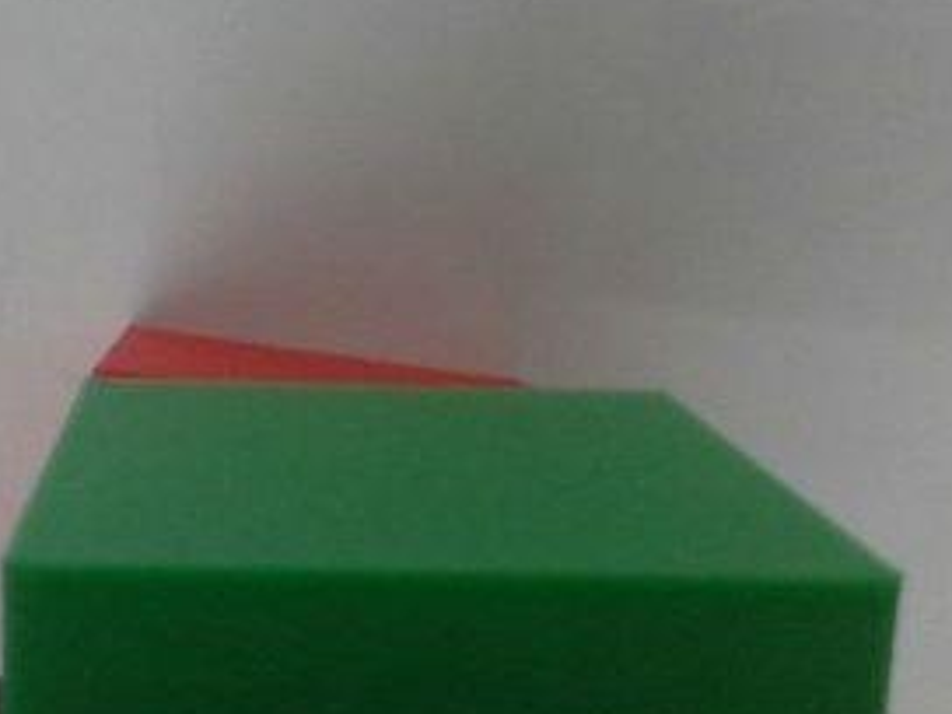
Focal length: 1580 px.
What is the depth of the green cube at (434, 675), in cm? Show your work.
Real size ~ 5.7 cm
Edge pixels: (5, 675), (887, 675)
Size in pixels = 887 - 5 = 882 px
Distance from the camera = focal length * real size / size in pixels = 1580 * 5.7 / 882 = 10.2 cm
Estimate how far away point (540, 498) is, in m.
0.13
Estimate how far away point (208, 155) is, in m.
0.20
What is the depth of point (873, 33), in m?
0.20
